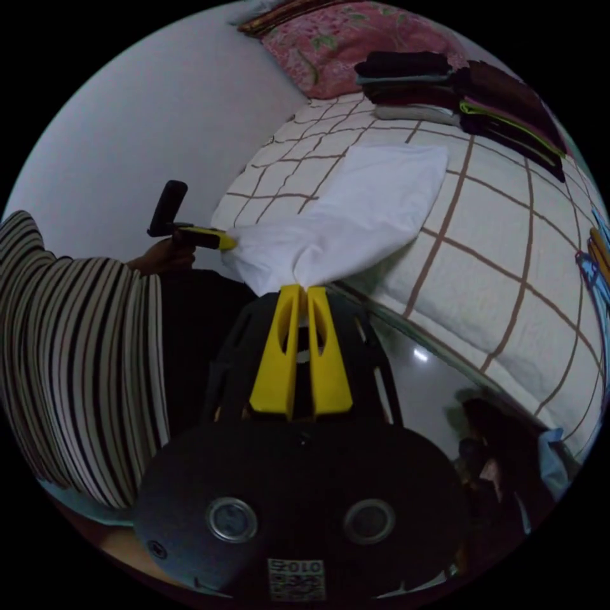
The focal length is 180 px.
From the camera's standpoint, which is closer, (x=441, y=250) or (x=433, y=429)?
(x=441, y=250)

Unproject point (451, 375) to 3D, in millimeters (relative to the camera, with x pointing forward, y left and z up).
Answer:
(964, -1026, -447)

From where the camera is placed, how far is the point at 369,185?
1.431ft

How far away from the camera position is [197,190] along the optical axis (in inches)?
35.57

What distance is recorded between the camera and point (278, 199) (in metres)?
0.744

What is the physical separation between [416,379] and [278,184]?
1.507 meters

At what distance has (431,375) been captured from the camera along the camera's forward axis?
1035 mm

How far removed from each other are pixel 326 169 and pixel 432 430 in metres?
1.738

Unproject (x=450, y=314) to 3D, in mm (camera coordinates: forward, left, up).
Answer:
(321, -320, -5)

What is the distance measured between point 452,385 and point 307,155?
1.705 metres

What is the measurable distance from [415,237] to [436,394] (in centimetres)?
118.2

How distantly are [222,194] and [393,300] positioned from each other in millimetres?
1295

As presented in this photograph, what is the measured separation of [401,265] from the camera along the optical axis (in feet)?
1.318

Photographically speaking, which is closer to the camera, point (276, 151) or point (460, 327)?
point (460, 327)

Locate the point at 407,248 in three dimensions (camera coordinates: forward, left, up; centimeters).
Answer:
(39.6, -25.8, 16.0)

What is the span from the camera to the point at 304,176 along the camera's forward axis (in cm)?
68.4

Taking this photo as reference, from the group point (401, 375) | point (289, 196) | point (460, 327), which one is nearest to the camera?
point (460, 327)

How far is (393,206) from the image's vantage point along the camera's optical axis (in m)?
0.401

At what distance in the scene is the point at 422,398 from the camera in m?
1.036

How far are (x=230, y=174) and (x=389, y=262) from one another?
1258mm

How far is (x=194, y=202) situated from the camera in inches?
36.79

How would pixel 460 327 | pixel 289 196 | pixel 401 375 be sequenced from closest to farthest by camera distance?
pixel 460 327
pixel 289 196
pixel 401 375

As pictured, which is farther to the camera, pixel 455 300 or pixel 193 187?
pixel 193 187
